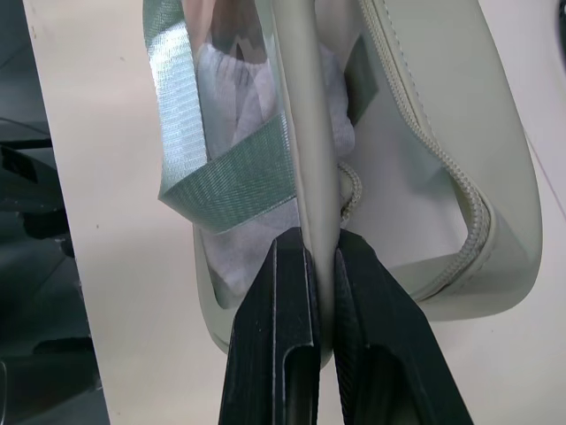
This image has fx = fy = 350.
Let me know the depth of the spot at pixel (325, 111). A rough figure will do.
3 inches

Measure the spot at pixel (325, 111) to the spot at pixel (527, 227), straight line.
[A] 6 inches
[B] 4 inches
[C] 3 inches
[C] 3 inches

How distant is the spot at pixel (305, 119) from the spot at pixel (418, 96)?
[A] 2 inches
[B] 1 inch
[A] 2 inches

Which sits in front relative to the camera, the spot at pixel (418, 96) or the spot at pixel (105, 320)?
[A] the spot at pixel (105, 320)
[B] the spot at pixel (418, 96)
[B] the spot at pixel (418, 96)

